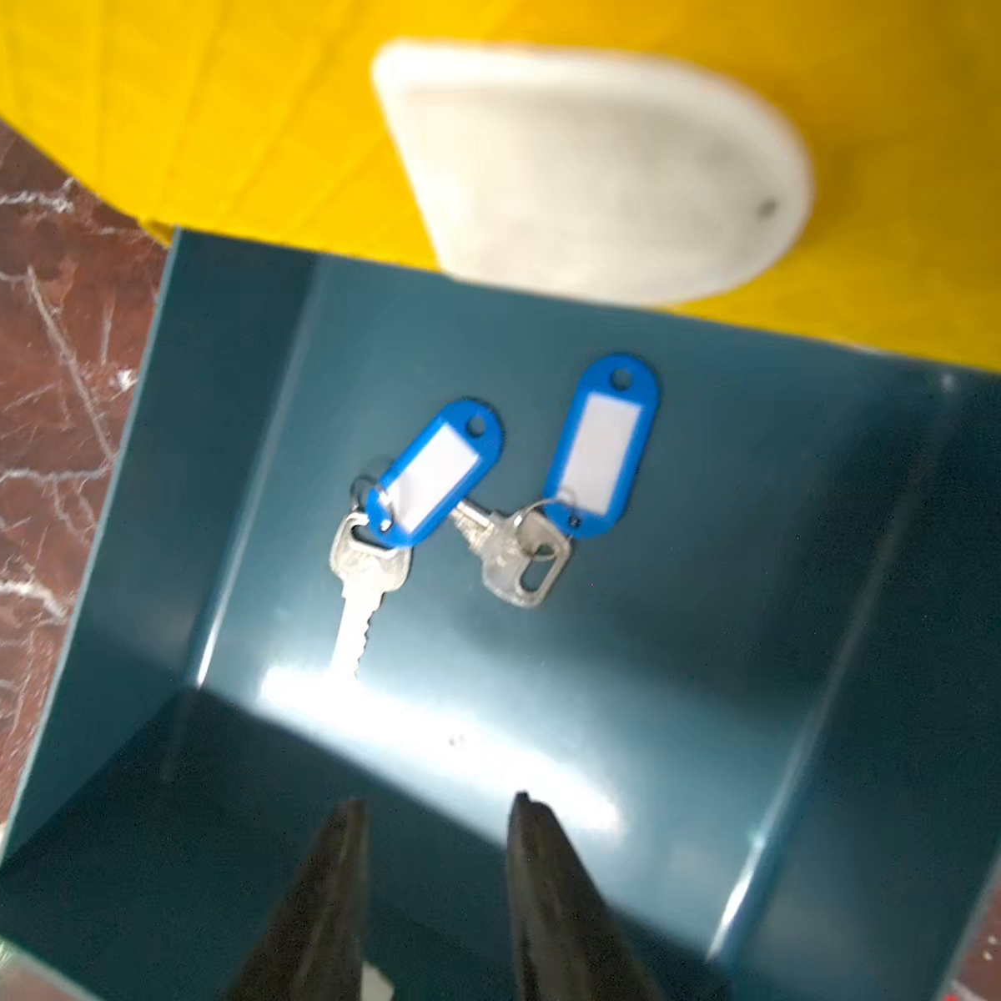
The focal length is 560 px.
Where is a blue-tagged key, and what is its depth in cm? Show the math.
Location: (617, 390)
Edges: (563, 433), (640, 458)
Size in the image = √((640 − 563)² + (458 − 433)²) = 81 px
Physical size ≈ 2.2 cm
Depth = focal length × physical size / size in the image = 560 × 2.2 / 81 = 15.2 cm
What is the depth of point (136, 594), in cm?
16.1
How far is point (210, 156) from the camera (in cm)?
8.1
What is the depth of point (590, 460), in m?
0.161
